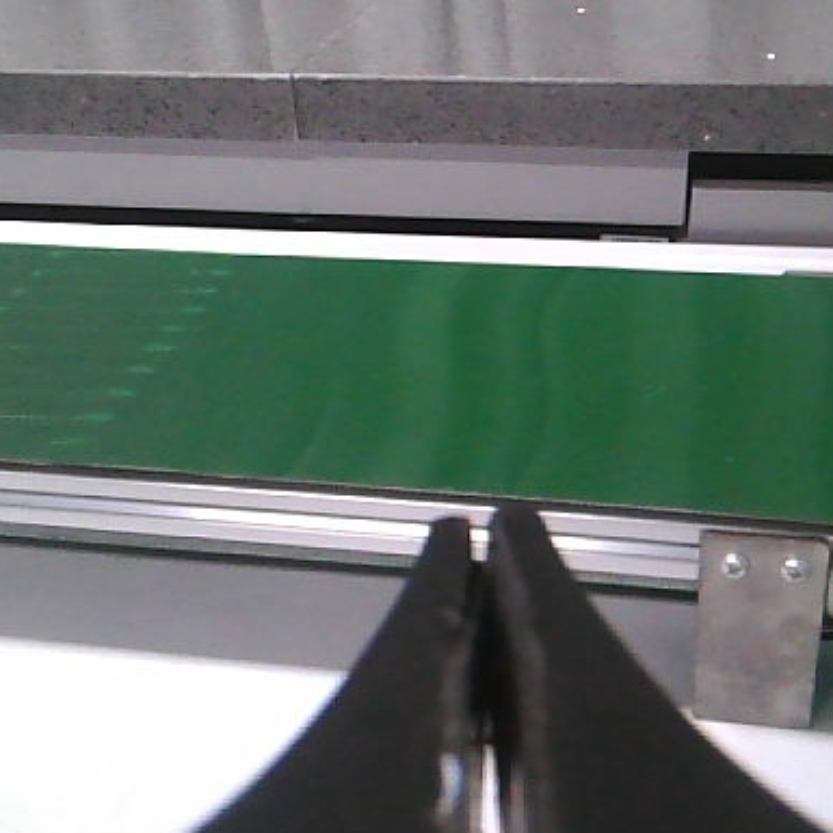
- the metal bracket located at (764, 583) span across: 3.2 centimetres
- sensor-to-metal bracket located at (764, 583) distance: 29.3 centimetres
